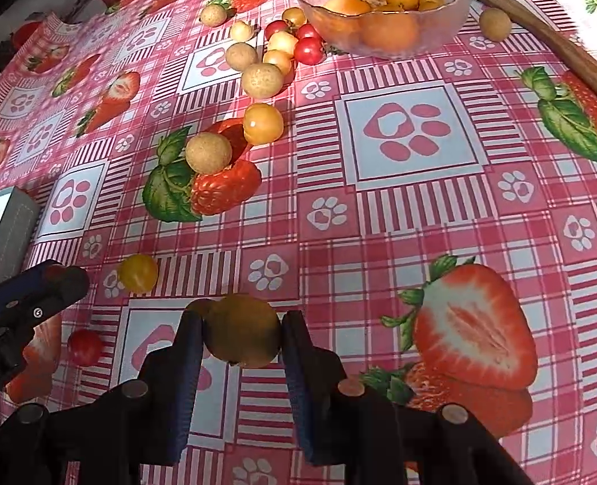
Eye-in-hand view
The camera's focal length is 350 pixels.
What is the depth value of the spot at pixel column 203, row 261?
17.8 centimeters
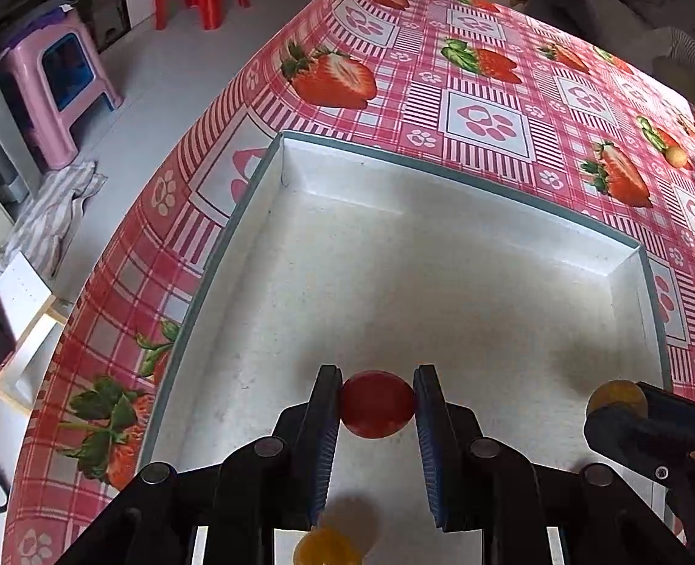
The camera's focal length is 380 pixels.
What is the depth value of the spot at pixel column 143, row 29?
139.0 centimeters
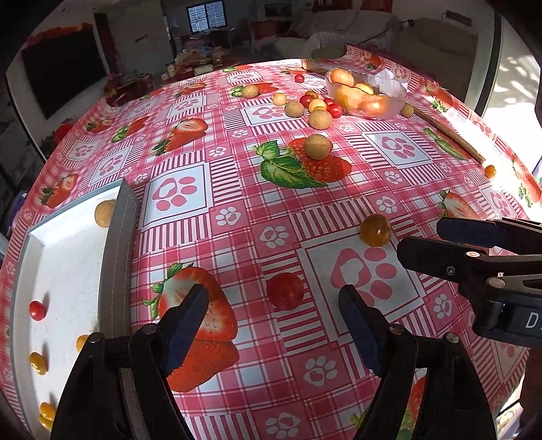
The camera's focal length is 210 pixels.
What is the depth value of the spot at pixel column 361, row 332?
7.9 centimeters
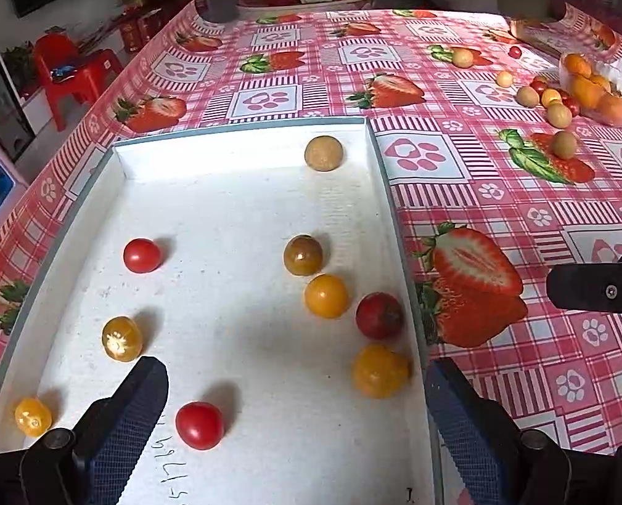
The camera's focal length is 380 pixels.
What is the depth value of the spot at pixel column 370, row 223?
23.7 centimeters
